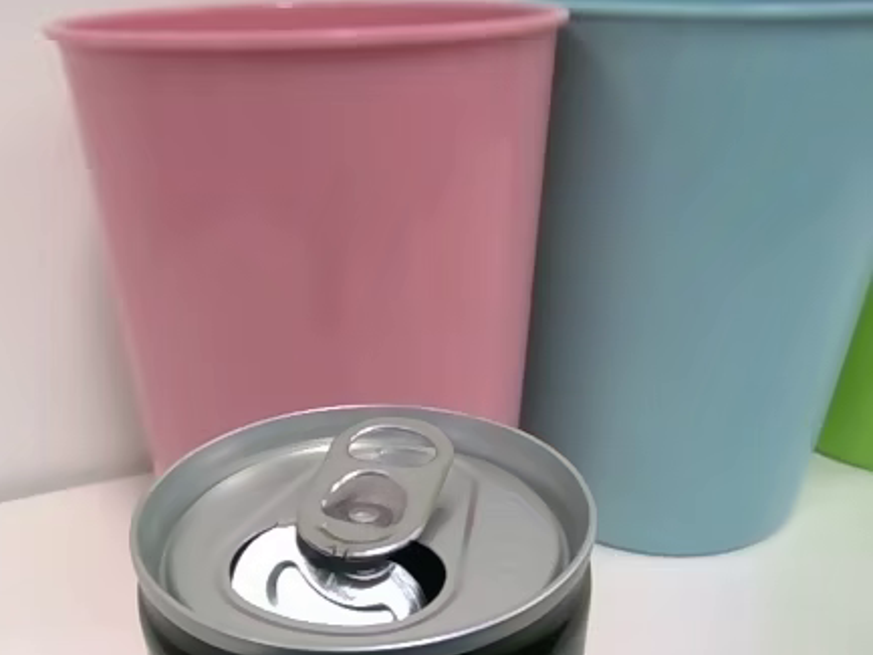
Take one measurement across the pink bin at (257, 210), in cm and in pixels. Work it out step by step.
True size ≈ 14.0 cm
Opposite edges: (109, 244), (539, 188)
Size in pixels = √((539 − 109)² + (244 − 188)²) = 434 px
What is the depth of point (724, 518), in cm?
35.2
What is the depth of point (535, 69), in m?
0.229
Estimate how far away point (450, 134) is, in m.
0.216
